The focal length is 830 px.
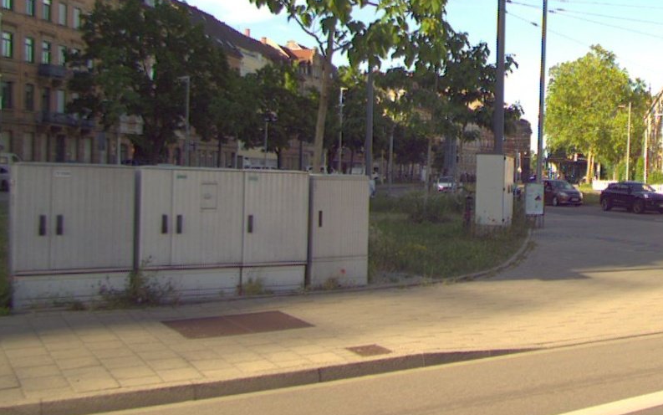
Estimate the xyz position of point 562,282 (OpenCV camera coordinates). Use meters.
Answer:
(3.24, 1.02, 11.35)

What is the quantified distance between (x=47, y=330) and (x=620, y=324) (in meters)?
5.72

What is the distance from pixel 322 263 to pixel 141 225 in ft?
7.39

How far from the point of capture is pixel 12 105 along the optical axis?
6625 cm

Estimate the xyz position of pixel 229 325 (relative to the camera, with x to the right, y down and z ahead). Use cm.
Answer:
(-92, 107, 802)

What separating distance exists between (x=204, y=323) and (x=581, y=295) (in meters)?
4.90

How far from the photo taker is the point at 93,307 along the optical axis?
28.6ft

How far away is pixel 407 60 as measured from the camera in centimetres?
1411

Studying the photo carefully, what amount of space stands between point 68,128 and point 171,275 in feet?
217

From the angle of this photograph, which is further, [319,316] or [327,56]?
[327,56]

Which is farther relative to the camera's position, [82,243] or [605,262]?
[605,262]

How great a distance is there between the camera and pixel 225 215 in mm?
9715

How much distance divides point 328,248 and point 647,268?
5897 millimetres

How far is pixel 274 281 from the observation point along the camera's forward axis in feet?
33.0

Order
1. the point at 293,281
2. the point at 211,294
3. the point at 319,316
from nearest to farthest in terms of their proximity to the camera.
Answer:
the point at 319,316
the point at 211,294
the point at 293,281

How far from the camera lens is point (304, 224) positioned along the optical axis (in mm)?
10153

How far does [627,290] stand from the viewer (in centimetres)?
1079

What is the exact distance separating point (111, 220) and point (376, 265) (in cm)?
406

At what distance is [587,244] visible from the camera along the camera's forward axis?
54.6ft

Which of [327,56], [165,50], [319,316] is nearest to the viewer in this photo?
[319,316]

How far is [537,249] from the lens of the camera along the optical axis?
15.3 meters

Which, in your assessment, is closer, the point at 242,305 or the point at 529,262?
the point at 242,305

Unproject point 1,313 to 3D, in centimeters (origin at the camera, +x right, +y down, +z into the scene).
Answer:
(-304, 95, 836)
